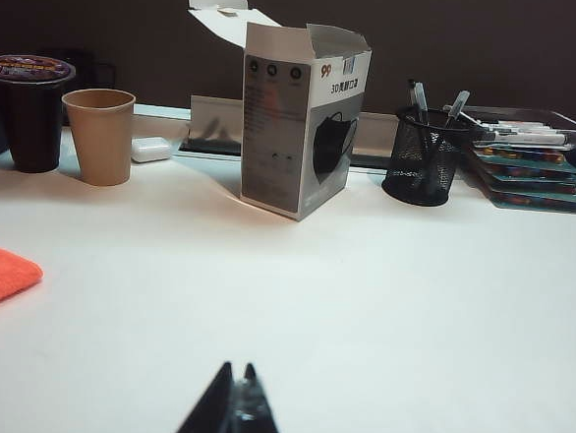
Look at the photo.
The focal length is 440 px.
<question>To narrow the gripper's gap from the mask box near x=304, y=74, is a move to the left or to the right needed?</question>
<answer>right</answer>
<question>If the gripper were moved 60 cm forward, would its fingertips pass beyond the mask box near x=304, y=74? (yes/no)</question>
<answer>yes</answer>
